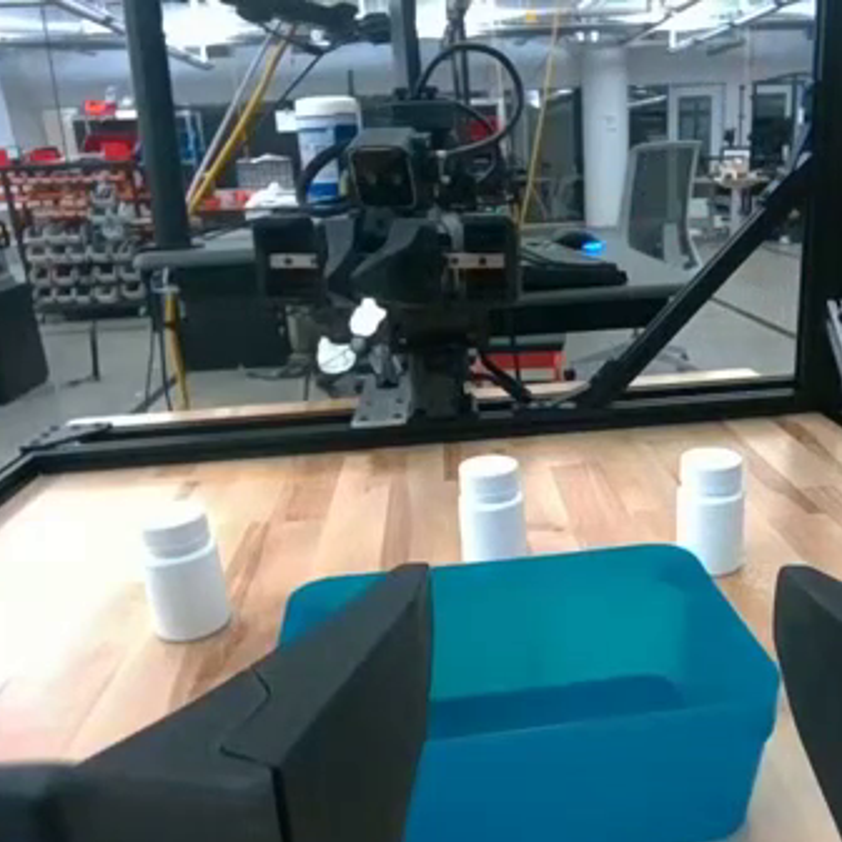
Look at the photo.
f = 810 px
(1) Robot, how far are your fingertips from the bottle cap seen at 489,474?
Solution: The gap from the gripper tips to the bottle cap seen at 489,474 is around 44.1cm.
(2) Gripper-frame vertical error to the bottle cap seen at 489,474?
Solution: The TCP, moving up or down in the gripper's frame to center on the bottle cap seen at 489,474, needs to go 14.2cm down.
